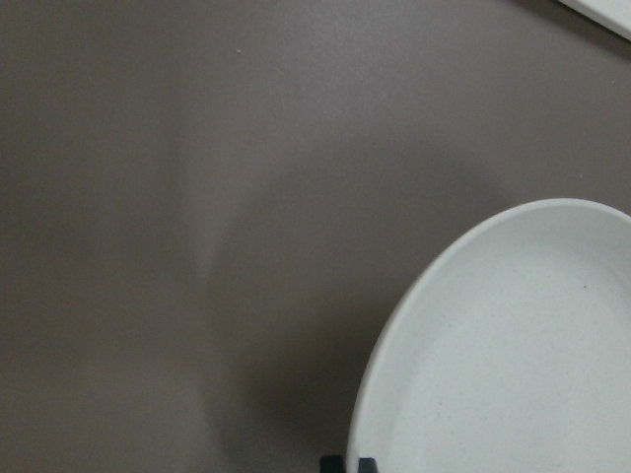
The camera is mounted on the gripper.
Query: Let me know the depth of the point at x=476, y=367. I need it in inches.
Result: The point at x=476, y=367 sits about 7.5 inches away.
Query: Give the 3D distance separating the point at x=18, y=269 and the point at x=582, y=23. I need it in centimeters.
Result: That's roughly 34.0 centimeters.
